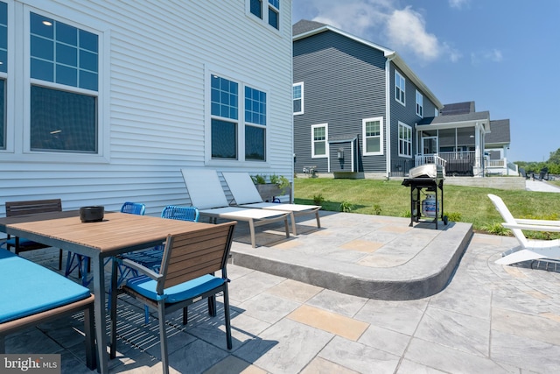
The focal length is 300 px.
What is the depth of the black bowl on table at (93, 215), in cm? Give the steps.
Edges: (79, 214), (104, 213)
Physical size ≈ 21.9 cm
Apparent size = √((104 - 79)² + (214 - 213)²) = 25 px
Depth = focal length × physical size / apparent size = 300 × 21.9 / 25 = 262.8 cm
